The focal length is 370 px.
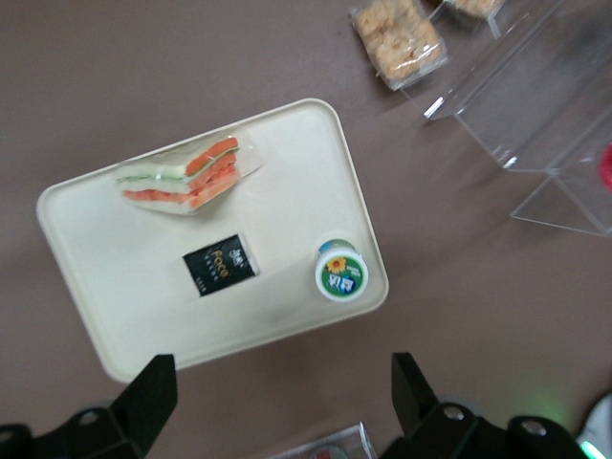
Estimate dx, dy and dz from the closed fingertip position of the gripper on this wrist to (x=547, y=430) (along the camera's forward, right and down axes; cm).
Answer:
(-6.8, 6.6, -0.5)

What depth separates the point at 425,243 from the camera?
1.491 feet

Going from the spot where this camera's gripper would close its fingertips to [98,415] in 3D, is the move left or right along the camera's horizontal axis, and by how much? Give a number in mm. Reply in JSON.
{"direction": "left", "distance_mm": 47}

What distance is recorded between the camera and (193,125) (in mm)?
436

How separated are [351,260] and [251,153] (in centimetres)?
17.5

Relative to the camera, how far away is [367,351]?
475 millimetres

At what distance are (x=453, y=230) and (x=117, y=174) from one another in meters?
0.40

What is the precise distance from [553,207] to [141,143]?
0.51 meters

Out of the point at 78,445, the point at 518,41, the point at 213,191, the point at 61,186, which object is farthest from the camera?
the point at 61,186

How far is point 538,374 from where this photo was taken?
478mm

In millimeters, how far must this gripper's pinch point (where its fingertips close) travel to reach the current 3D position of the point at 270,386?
365

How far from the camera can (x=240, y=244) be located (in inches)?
16.88

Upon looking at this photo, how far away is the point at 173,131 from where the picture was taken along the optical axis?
17.20 inches

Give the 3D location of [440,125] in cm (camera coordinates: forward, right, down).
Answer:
(43.4, 15.4, -12.3)

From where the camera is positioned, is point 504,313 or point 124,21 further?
point 504,313

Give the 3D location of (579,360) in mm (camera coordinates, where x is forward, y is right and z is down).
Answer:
(475, 350, 171)

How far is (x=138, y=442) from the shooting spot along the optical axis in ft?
0.35

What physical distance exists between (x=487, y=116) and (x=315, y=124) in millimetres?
203

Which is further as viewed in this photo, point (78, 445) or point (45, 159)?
point (45, 159)

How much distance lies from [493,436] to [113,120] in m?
0.48

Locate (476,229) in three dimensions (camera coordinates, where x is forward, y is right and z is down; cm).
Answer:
(45.2, 20.5, -0.1)

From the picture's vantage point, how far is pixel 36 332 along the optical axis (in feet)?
1.56

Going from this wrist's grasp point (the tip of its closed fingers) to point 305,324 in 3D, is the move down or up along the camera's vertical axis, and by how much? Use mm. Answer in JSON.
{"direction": "down", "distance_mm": 67}

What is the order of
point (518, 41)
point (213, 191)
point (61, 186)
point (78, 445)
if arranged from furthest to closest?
point (61, 186), point (518, 41), point (213, 191), point (78, 445)

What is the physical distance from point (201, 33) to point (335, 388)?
1.531 ft

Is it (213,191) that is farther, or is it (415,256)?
(415,256)

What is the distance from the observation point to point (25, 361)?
18.95 inches
